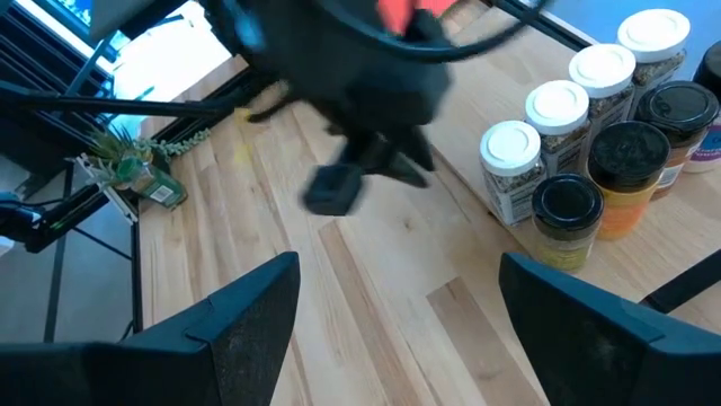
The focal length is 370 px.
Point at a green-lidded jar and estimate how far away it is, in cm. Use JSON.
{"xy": [151, 182], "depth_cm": 60.5}
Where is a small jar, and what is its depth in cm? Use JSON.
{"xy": [514, 174], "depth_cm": 28.4}
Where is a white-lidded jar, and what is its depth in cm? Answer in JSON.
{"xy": [557, 103], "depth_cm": 28.1}
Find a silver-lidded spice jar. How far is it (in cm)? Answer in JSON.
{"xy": [602, 65], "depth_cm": 27.9}
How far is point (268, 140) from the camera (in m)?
0.642
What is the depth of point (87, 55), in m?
2.754
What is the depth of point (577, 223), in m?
0.239
